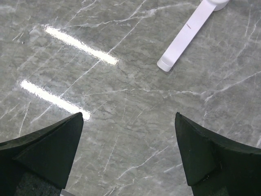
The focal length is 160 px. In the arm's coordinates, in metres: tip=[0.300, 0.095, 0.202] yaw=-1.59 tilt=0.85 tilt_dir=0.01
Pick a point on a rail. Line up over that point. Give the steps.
Rail: pixel (187, 34)
Where the gripper would land: (135, 103)
Error right in the picture ≈ 0.103 m
Error up in the picture ≈ 0.137 m
Picture right, in the arm's axes = (cos(yaw), sin(yaw)) = (cos(-1.59), sin(-1.59)) = (-0.019, -1.000)
Picture up, in the arm's axes = (-sin(yaw), cos(yaw)) = (1.000, -0.019)
Move = error right × picture right + error up × picture up = 0.103 × (-0.019, -1.000) + 0.137 × (1.000, -0.019) = (0.135, -0.106) m
Target = tip + move = (0.300, 0.095) + (0.135, -0.106) = (0.435, -0.011) m
Length of the move = √(0.135² + (-0.106)²) = 0.172 m
Lined up before moving (within 0.02 m)? 0.172 ≥ 0.02, so no
